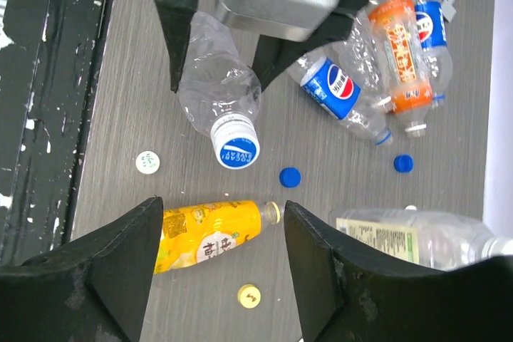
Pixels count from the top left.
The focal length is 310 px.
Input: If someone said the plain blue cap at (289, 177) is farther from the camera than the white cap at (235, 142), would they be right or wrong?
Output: Right
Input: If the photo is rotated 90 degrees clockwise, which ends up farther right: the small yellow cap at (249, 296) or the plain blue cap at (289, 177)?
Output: The plain blue cap
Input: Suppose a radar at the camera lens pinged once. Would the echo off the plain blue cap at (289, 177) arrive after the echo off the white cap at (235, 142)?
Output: Yes
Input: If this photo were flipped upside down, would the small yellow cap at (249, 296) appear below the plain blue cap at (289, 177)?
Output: No
